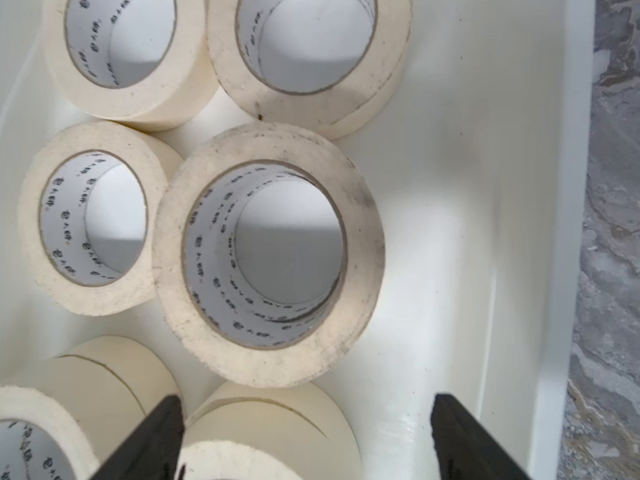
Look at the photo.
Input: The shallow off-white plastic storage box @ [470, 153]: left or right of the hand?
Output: I'd say right.
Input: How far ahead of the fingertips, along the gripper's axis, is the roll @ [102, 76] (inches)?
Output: 7.9 inches.
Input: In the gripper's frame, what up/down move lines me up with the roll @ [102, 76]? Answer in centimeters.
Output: For the arm to point straight at the roll @ [102, 76], its up/down shift in the gripper's frame is 5.7 centimeters up.
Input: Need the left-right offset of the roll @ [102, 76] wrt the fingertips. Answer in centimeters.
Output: From here, 14.9 centimeters left.
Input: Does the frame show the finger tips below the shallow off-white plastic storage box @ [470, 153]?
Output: Yes.
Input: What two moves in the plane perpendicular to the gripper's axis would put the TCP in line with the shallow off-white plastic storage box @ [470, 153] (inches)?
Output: It's 3.7 inches right and 0.9 inches up in the gripper's frame.
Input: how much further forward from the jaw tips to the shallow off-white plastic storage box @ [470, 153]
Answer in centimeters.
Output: Still 14.4 centimeters.
